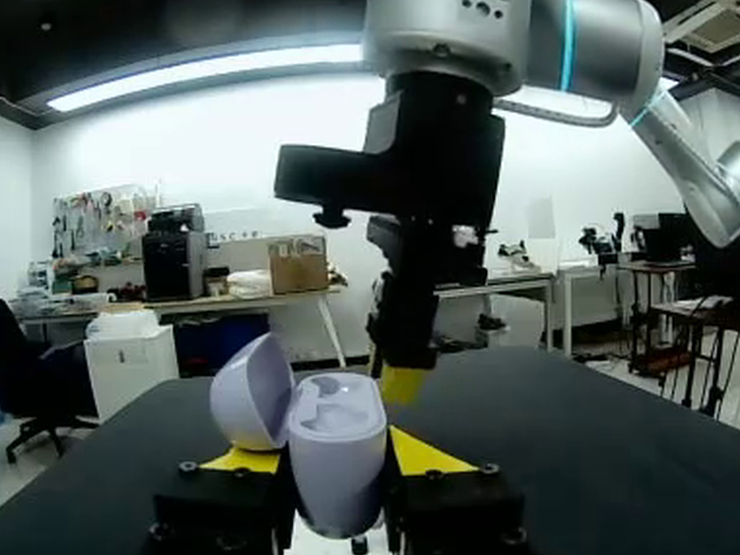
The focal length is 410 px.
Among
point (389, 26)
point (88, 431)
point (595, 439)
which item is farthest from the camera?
point (88, 431)

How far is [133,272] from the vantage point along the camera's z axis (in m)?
2.907

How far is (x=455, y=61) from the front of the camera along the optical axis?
0.177 metres

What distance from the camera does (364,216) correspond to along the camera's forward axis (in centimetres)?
315.5

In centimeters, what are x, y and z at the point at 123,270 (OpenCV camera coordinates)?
(-199.4, -5.6, 289.9)

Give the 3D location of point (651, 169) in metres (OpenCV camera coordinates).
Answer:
(2.880, -1.083, 3.352)

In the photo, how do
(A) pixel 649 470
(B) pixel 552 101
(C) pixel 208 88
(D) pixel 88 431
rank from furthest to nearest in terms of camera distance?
(B) pixel 552 101 > (C) pixel 208 88 > (D) pixel 88 431 > (A) pixel 649 470

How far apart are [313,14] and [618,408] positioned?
321.6cm

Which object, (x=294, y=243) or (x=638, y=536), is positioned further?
(x=294, y=243)

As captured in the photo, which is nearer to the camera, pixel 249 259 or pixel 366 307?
pixel 249 259

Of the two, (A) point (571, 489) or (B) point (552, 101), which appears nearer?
(A) point (571, 489)

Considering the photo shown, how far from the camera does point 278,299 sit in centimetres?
242.9

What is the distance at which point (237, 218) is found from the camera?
3017mm

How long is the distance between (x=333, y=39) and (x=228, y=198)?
4.803ft

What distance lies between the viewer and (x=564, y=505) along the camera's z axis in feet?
0.812

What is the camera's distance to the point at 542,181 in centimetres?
324.4

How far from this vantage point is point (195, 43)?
8.460ft

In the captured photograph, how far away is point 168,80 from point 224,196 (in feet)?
3.446

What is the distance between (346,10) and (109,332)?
2.795 metres

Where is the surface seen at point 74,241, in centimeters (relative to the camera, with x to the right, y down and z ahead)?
(-255.7, -31.6, 288.9)

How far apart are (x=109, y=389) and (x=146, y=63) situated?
2491 millimetres

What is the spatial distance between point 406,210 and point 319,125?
3.167m

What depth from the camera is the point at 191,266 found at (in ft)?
8.311
